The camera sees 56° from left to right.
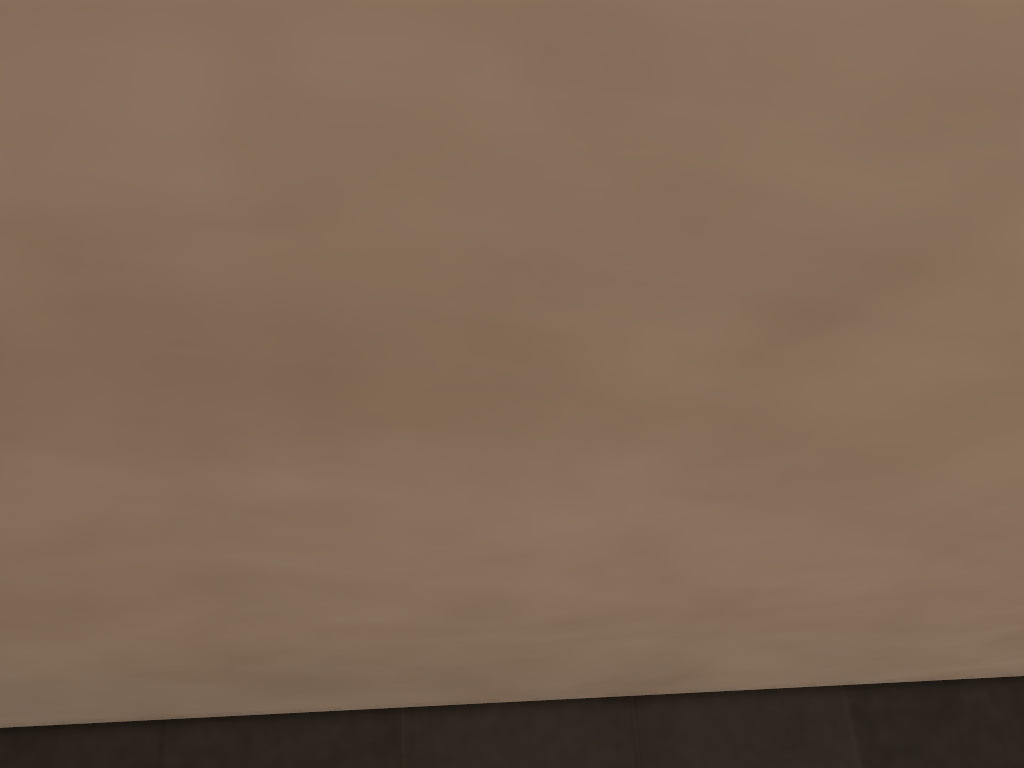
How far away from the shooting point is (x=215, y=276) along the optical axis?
71.3cm

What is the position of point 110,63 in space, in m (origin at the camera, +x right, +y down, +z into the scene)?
(-0.219, -0.175, 0.526)

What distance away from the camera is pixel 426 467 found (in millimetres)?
1067

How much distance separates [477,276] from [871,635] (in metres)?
1.668

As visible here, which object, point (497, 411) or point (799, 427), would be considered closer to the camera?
point (497, 411)

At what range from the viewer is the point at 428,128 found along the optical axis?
588mm

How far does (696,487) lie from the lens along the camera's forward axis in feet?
3.875

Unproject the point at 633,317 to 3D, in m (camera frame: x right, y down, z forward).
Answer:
(0.101, -0.056, 0.807)

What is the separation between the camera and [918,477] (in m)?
1.203

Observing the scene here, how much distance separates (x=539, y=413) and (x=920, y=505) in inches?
25.12

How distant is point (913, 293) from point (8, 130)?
67.5 cm

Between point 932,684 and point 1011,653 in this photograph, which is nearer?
point 1011,653

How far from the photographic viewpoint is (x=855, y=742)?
2.585 meters

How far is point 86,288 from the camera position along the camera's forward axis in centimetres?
71.6

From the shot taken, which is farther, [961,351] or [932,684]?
[932,684]

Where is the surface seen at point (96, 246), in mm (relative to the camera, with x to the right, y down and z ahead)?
(-289, -95, 671)

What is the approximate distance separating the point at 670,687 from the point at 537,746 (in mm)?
374

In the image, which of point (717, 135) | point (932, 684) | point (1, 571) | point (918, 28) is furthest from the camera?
point (932, 684)

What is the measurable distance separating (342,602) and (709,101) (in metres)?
1.159

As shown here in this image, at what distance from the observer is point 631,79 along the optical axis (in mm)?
563

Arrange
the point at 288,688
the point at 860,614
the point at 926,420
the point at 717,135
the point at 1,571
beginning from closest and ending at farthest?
the point at 717,135 < the point at 926,420 < the point at 1,571 < the point at 860,614 < the point at 288,688

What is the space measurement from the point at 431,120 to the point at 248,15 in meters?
0.123

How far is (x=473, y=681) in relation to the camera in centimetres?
223.2
